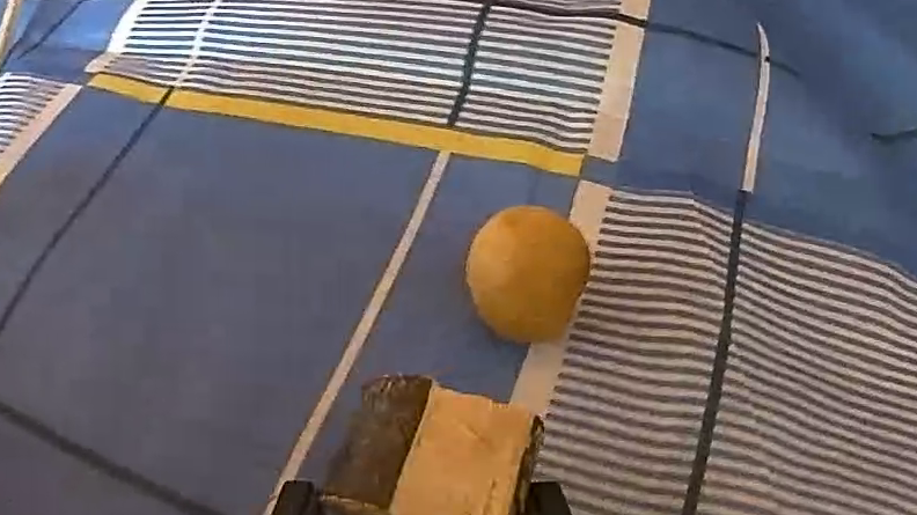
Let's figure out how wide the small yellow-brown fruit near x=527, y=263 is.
~0.9 inches
